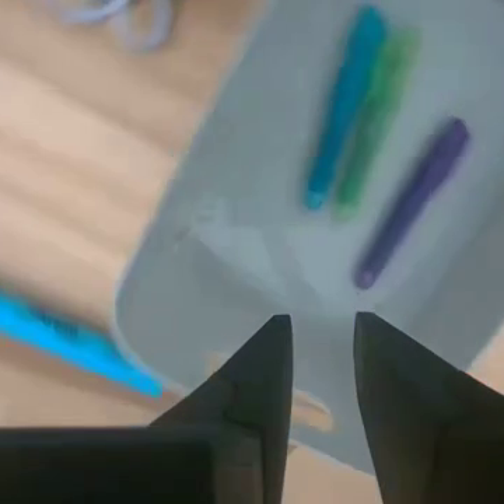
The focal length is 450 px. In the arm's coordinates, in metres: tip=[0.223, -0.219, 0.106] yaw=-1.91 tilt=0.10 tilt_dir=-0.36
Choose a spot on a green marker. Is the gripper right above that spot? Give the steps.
Green marker: at (402, 44)
Going straight down, the gripper lands at: (303, 230)
Gap right in the image ~ 0.043 m
Gap up in the image ~ 0.085 m
Image right, in the arm's axes = (cos(yaw), sin(yaw)) = (cos(-1.91), sin(-1.91)) = (-0.333, -0.943)
Image up, in the arm's axes = (-sin(yaw), cos(yaw)) = (0.943, -0.333)
Move = gap right * image right + gap up * image up = 0.043 * (-0.333, -0.943) + 0.085 * (0.943, -0.333) = (0.066, -0.069) m
New position = tip + move = (0.223, -0.219) + (0.066, -0.069) = (0.289, -0.288) m
Length of the move = sqrt(0.066**2 + (-0.069)**2) = 0.095 m
Lined up (within 0.02 m)? 0.095 >= 0.02, so no
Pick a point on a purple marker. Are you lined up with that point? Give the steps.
Purple marker: at (440, 160)
Going straight down, the gripper lands at: (303, 230)
Gap right in the image ~ 0.064 m
Gap up in the image ~ 0.034 m
Image right, in the arm's axes = (cos(yaw), sin(yaw)) = (cos(-1.91), sin(-1.91)) = (-0.333, -0.943)
Image up, in the arm's axes = (-sin(yaw), cos(yaw)) = (0.943, -0.333)
Move = gap right * image right + gap up * image up = 0.064 * (-0.333, -0.943) + 0.034 * (0.943, -0.333) = (0.011, -0.072) m
New position = tip + move = (0.223, -0.219) + (0.011, -0.072) = (0.234, -0.291) m
Length of the move = sqrt(0.011**2 + (-0.072)**2) = 0.073 m
Lined up (within 0.02 m)? 0.073 >= 0.02, so no
